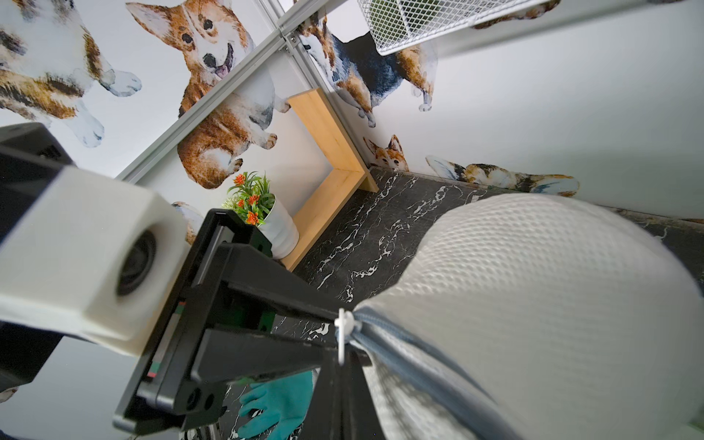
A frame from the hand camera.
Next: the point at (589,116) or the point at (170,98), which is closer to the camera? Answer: point at (589,116)
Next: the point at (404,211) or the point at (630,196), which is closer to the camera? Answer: point at (630,196)
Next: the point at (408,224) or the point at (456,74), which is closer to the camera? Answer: point at (456,74)
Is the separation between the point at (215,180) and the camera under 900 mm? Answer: yep
